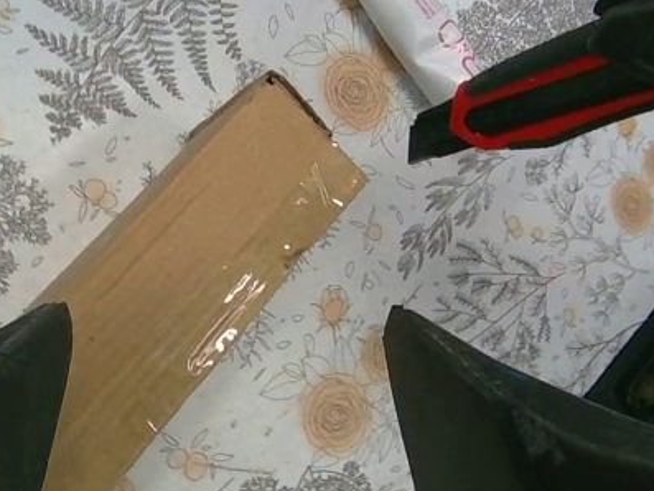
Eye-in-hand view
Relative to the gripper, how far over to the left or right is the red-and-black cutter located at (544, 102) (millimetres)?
100 to the right
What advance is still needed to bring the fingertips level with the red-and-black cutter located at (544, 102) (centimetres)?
8.4
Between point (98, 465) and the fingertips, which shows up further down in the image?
point (98, 465)
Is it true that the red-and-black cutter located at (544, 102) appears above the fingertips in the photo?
yes
